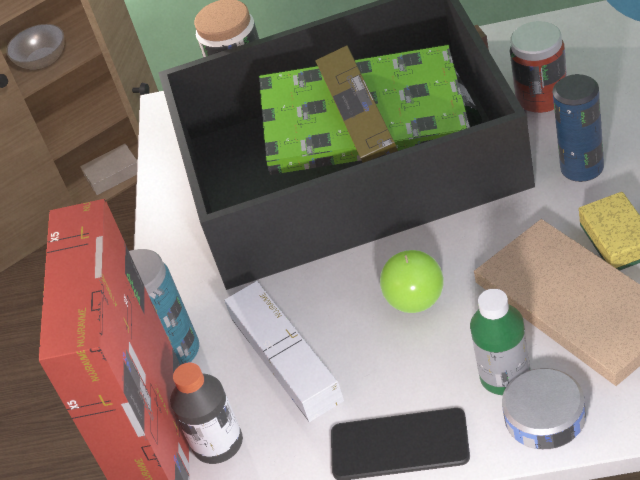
Operator: How much distance lies between the can seen at (578, 127) and the phone seen at (399, 444), point to point?
[a] 3.5 metres [b] 1.7 metres [c] 0.4 metres [d] 0.9 metres
Robot: c
Operator: What's the camera's distance to the can seen at (578, 127)?
[a] 2.2 metres [b] 1.1 metres [c] 1.6 metres [d] 3.1 metres
Robot: c
Operator: Give me the direct distance from the box seen at (356, 105) to the bottle seen at (205, 415).
[a] 0.4 metres [b] 0.1 metres [c] 0.2 metres
Robot: a
Operator: From the camera's viewpoint, is the spot at (42, 386) closer in than the box seen at (356, 105)?
[a] Yes [b] No
Robot: b
